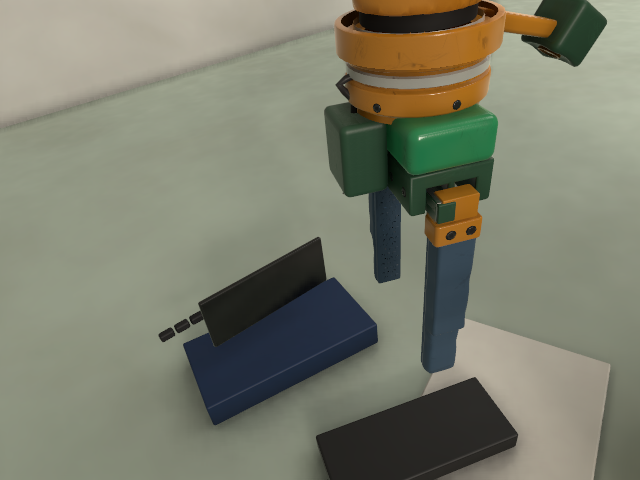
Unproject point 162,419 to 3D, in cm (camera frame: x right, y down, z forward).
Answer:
(-14.9, 17.0, 43.1)

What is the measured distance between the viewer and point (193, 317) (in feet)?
1.460

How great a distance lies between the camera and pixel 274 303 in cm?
43.5

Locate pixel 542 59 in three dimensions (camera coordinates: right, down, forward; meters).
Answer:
(0.556, -0.451, 1.138)

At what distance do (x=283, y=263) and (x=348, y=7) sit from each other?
1573mm

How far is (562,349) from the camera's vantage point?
436mm

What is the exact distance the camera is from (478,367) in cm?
43.0

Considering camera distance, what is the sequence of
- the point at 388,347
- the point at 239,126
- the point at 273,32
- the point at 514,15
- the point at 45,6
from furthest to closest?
the point at 273,32
the point at 45,6
the point at 239,126
the point at 388,347
the point at 514,15

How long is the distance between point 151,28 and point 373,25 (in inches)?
53.63

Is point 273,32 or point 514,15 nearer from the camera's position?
point 514,15

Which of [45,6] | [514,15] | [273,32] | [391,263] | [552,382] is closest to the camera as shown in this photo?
[514,15]

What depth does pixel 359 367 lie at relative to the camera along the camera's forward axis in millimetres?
452

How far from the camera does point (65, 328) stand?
54.8cm

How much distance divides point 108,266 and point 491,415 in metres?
0.525

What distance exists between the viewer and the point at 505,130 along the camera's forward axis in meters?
0.841

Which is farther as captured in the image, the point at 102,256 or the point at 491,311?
the point at 102,256

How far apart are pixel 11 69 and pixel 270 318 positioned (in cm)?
113.1

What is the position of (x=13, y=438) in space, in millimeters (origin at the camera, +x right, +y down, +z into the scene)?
(-291, 189, 433)

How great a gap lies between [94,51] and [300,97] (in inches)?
24.31

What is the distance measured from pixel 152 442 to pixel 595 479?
0.366 meters

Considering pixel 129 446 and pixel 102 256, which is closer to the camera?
pixel 129 446

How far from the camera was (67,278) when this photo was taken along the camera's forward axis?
630 mm

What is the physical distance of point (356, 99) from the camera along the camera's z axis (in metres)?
0.197
